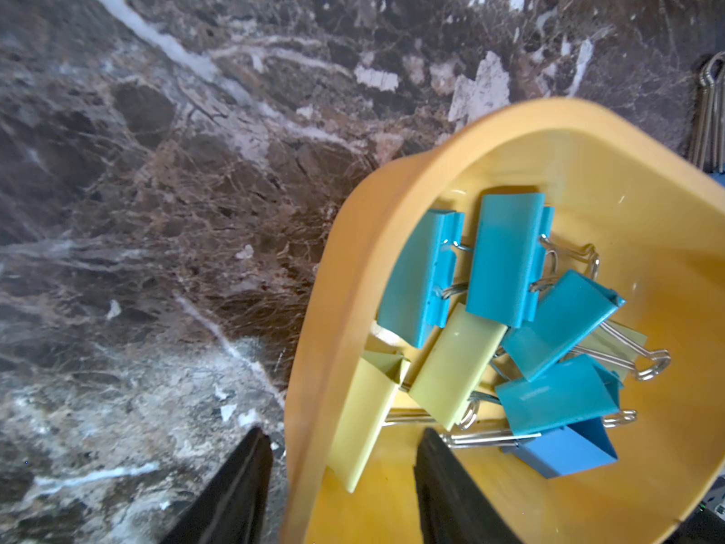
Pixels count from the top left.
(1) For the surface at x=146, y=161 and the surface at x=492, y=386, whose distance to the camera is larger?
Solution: surface at x=492, y=386
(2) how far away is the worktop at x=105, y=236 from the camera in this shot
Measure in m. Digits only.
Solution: 0.096
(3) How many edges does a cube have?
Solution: Twelve edges
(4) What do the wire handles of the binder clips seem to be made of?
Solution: Shiny metal, probably steel
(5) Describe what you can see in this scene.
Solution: A yellow-orange container holding blue, teal and pale yellow binder clips sits on a dark marble-patterned surface with white veins. Two dark gripper fingers reach in from the bottom edge, and part of another metal-handled item shows at the upper right.
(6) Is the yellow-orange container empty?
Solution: No, there are several binder clips inside it.
